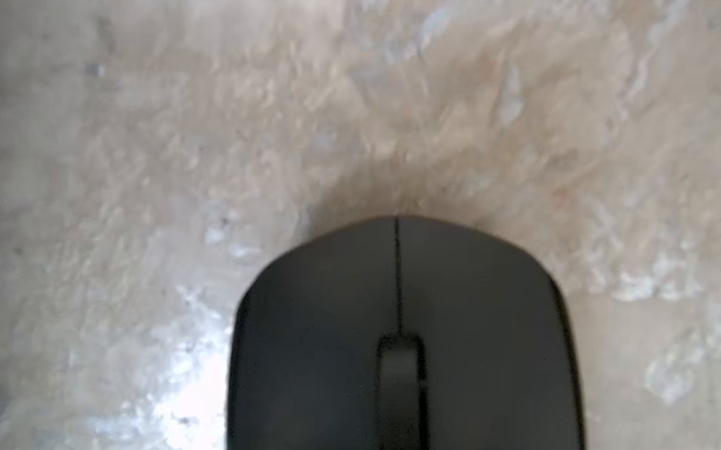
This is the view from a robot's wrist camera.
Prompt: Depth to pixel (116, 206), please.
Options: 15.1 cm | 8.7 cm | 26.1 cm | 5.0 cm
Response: 8.7 cm

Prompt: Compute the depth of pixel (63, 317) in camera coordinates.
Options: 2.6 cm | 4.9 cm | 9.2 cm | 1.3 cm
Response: 9.2 cm

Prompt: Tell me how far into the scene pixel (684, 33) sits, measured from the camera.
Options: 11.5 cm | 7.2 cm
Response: 7.2 cm

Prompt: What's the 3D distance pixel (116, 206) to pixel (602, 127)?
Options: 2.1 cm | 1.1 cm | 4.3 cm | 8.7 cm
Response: 8.7 cm

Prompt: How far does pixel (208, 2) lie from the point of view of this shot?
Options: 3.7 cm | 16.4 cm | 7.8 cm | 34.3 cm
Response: 7.8 cm

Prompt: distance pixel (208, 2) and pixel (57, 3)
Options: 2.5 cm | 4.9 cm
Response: 2.5 cm

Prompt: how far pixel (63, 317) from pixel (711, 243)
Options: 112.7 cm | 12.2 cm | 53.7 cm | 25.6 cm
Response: 12.2 cm

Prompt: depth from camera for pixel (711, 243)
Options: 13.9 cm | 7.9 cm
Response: 7.9 cm

